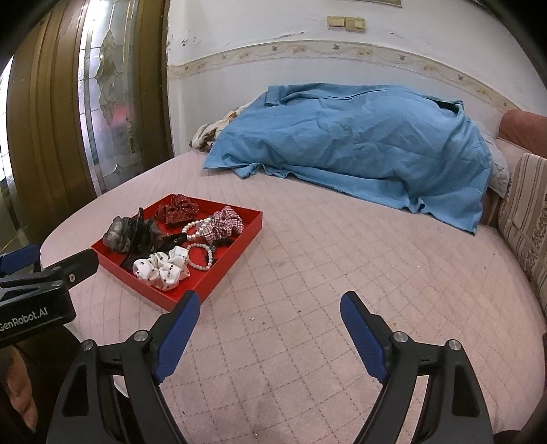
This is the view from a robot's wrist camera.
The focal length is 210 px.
The front-to-back separation from the dark red dotted scrunchie @ <176, 208> back to the spot at pixel <318, 109> is 0.239m.
Of the blue blanket @ <359, 147> and the grey scrunchie @ <118, 234>, the more distant from the viewpoint is the blue blanket.
Measured point to point, the white dotted scrunchie @ <162, 270> and the grey scrunchie @ <118, 234> are 0.121m apart.
In this image, the depth of the red tray @ <227, 264> is roughly 0.298m.
